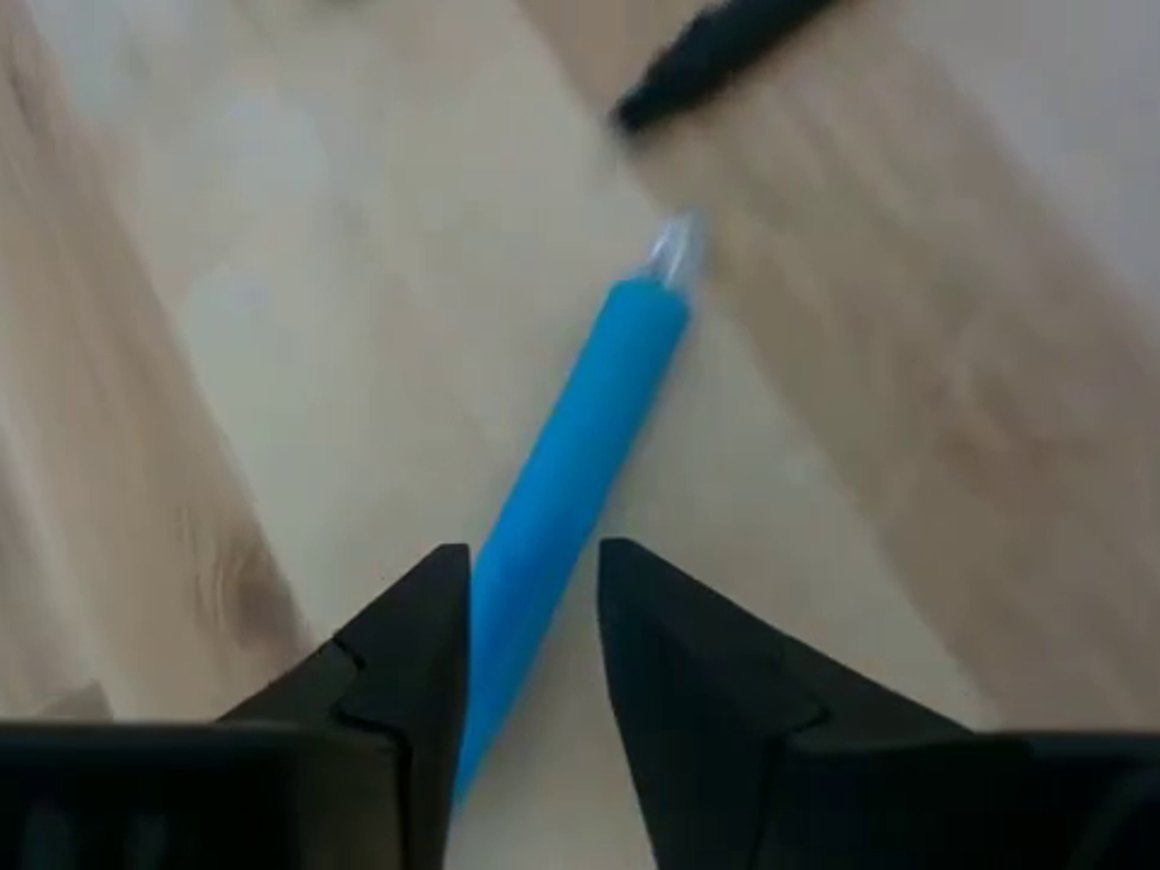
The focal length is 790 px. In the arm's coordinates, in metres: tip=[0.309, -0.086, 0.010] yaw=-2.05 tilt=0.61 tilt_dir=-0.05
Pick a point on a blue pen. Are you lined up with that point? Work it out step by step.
Blue pen: at (535, 544)
Spot straight below the gripper: (551, 581)
Error right in the picture ~ -0.003 m
Error up in the picture ~ 0.005 m
Picture right, in the arm's axes = (cos(yaw), sin(yaw)) = (cos(-2.05), sin(-2.05)) = (-0.461, -0.887)
Picture up, in the arm's axes = (-sin(yaw), cos(yaw)) = (0.887, -0.461)
Move = error right * picture right + error up * picture up = -0.003 * (-0.461, -0.887) + 0.005 * (0.887, -0.461) = (0.006, 0.000) m
Goal = tip + move = (0.309, -0.086) + (0.006, 0.000) = (0.315, -0.086) m
Distance to move = sqrt(0.006**2 + 0.000**2) = 0.006 m
Lined up (within 0.02 m)? 0.006 < 0.02, so yes
